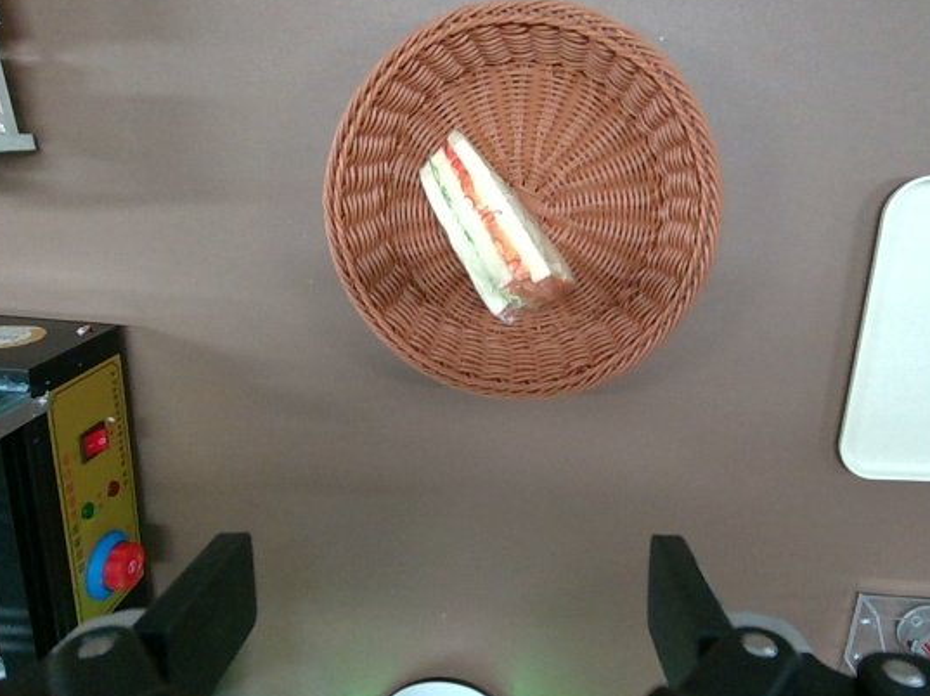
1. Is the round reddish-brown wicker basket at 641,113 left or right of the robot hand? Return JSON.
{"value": "right"}
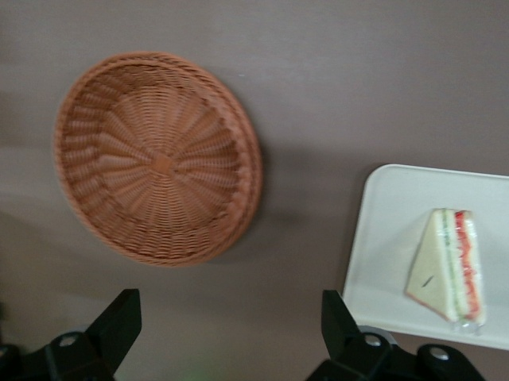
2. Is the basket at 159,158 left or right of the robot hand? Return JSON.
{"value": "left"}
